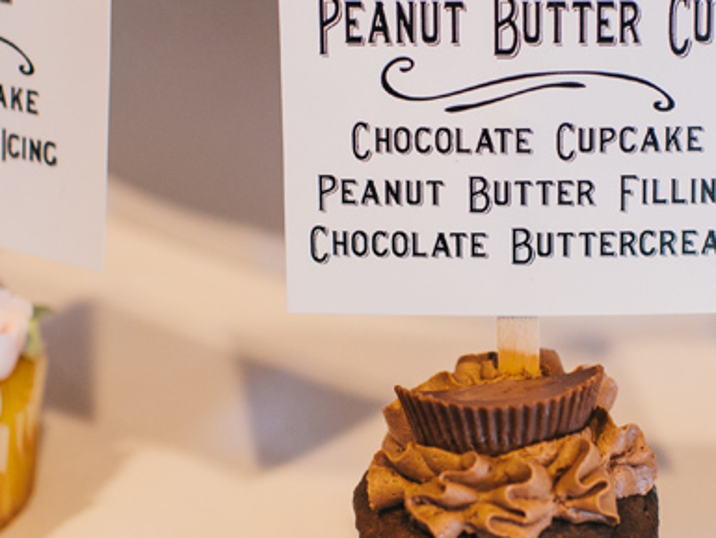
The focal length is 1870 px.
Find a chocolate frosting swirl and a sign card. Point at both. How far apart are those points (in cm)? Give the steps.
Chocolate frosting swirl: pixel (512, 483), depth ≈ 42.3 cm
Sign card: pixel (527, 129), depth ≈ 42.7 cm
Gap in the image plane ≈ 8.0 cm
Depth gap = 42.7 - 42.3 = 0.4 cm
Straight-line distance = √(gap in the image plane² + depth gap²) = √(8.0² + 0.4²) = 8.0 cm
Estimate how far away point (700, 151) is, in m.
0.430
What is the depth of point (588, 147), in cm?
42.9
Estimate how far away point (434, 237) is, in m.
0.432
